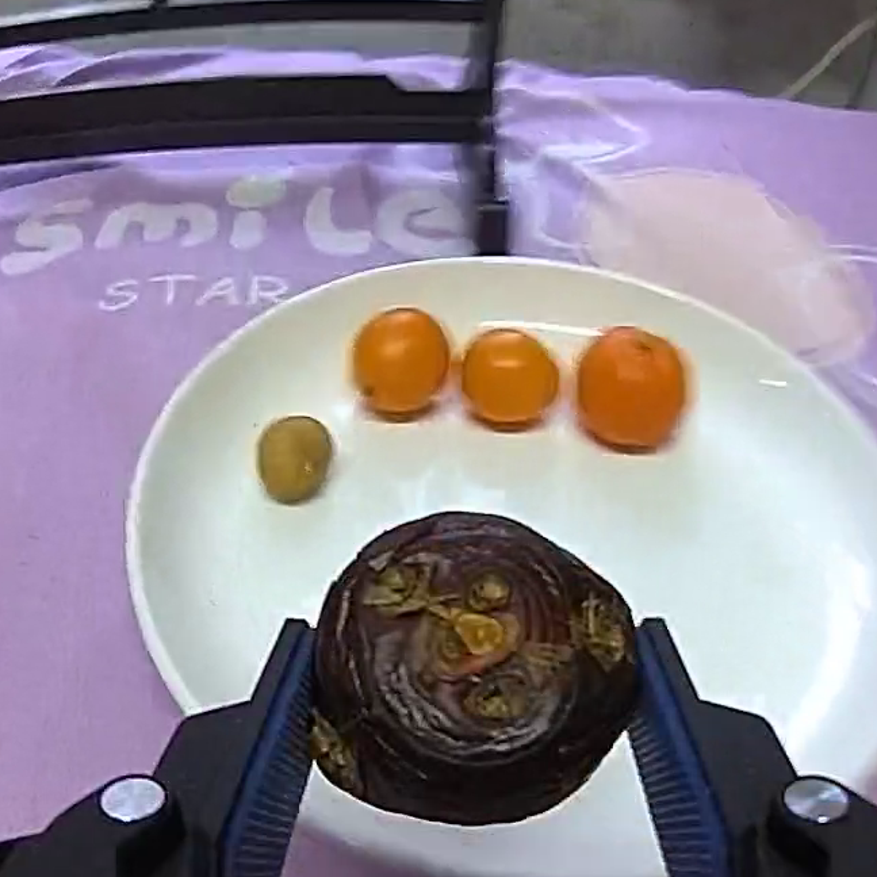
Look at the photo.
If the dark brown fruit @ x=479, y=685 were picked up and set down at the white plate @ x=772, y=532, it would have traveled across the image to the right.
Horizontal centring requires the small orange fruit @ x=630, y=380 to move toward the left.
The answer for where the small orange fruit @ x=630, y=380 is vertically in the image relative to the dark brown fruit @ x=479, y=685 is up.
